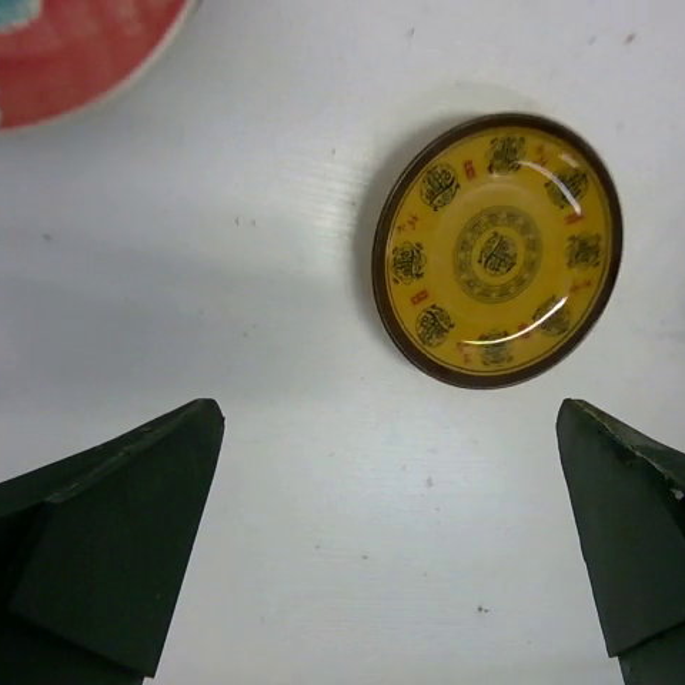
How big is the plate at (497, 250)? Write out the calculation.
Actual span ≈ 14.6 cm
Opposite edges: (497, 114), (497, 386)
Span in pixels = 386 - 114 = 272 px
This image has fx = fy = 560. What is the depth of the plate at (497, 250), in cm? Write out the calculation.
Distance = focal length * actual span / span in pixels = 560 * 14.6 / 272 = 30.1 cm
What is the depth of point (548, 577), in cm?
39.0
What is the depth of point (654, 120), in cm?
32.7
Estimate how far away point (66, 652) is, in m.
0.085
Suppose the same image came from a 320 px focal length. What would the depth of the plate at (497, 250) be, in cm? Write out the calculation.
Distance = focal length * actual span / span in pixels = 320 * 14.6 / 272 = 17.2 cm
